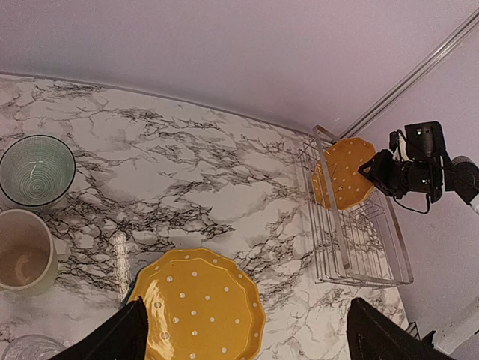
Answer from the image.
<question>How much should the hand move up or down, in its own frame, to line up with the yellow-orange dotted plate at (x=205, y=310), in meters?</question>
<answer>0.201 down</answer>
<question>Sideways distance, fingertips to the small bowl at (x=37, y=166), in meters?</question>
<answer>0.312 left</answer>
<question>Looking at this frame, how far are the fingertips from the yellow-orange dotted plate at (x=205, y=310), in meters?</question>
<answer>0.258</answer>
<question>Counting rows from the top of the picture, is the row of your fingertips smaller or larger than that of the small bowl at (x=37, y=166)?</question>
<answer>Larger.</answer>
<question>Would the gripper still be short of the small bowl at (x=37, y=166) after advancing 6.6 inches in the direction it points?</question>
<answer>Yes.</answer>
